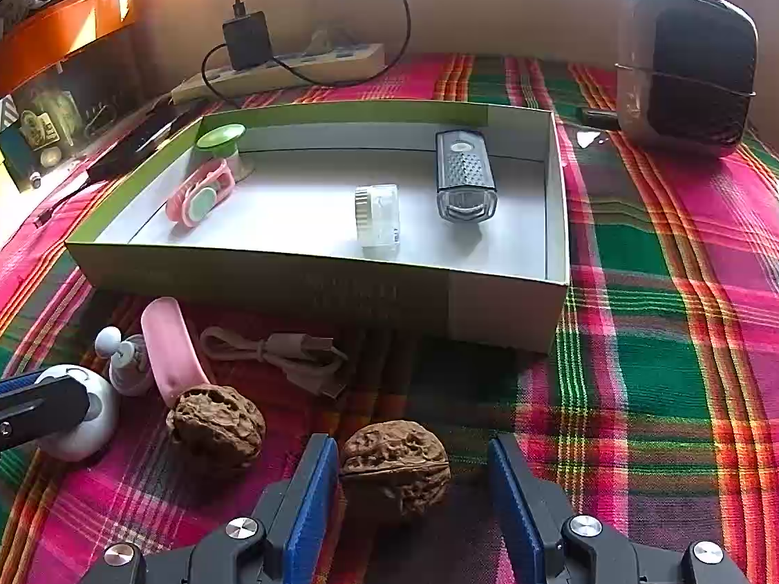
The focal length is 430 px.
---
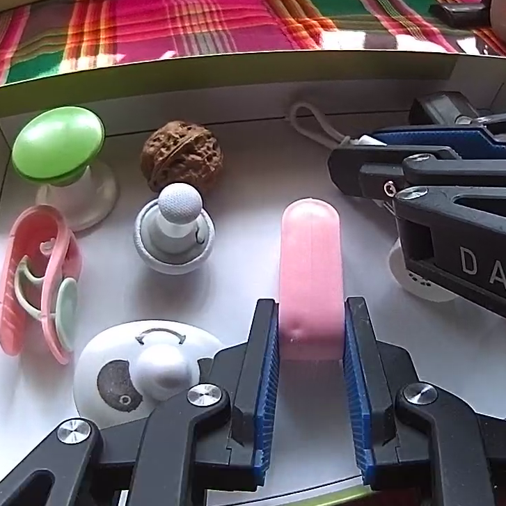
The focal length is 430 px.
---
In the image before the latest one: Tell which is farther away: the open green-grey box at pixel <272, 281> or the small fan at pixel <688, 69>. The small fan is deeper.
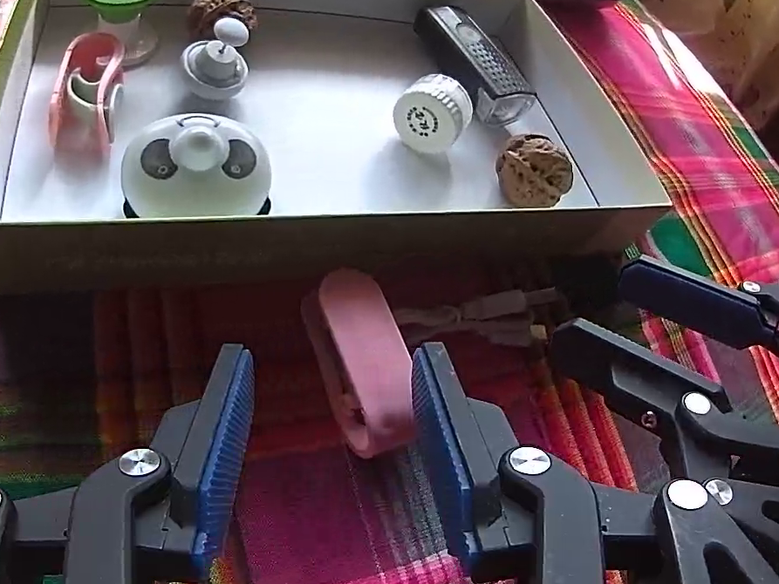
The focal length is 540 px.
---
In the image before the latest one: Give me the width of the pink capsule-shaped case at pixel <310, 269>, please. 18 mm, roughly.
